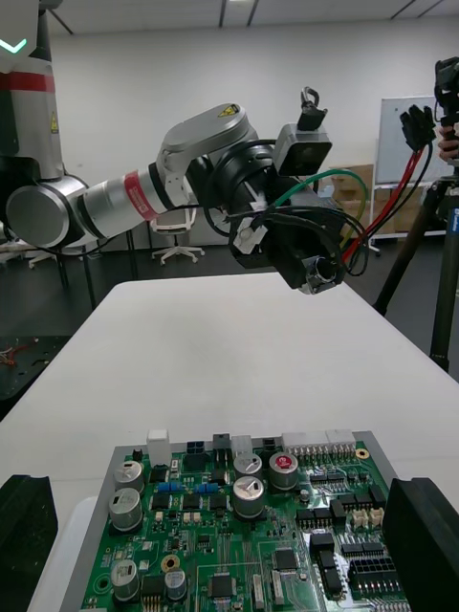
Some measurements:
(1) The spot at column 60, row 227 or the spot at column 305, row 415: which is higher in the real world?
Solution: spot at column 60, row 227
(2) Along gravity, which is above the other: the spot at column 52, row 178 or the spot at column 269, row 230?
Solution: spot at column 52, row 178
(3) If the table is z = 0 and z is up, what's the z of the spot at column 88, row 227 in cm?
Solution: 28
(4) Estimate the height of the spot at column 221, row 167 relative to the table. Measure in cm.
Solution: 34
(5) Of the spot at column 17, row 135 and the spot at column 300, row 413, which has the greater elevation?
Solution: spot at column 17, row 135
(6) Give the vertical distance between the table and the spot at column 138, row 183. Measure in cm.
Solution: 33
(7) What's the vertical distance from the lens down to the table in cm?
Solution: 33
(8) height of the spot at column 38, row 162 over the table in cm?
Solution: 36
